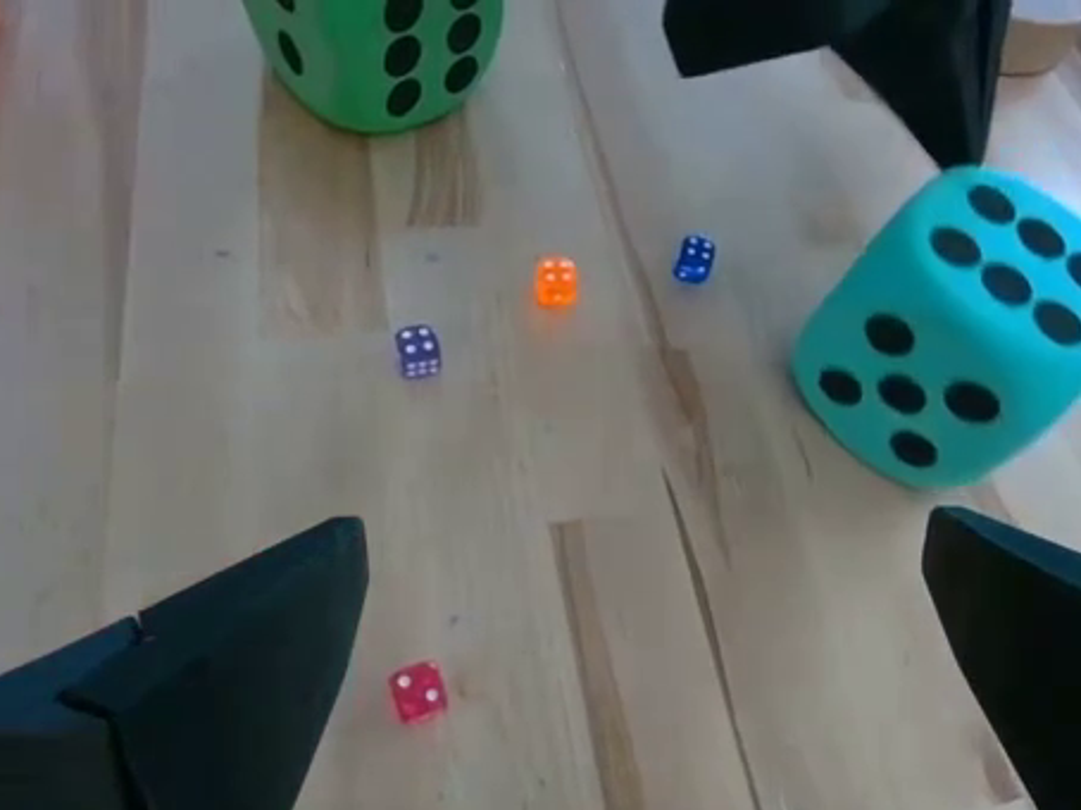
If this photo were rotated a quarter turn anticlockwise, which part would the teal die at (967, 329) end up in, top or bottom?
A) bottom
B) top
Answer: B) top
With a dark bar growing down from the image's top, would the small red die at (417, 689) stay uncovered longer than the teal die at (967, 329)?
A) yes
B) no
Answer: A) yes
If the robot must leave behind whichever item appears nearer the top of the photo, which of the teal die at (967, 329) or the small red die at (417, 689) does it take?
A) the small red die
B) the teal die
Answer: A) the small red die
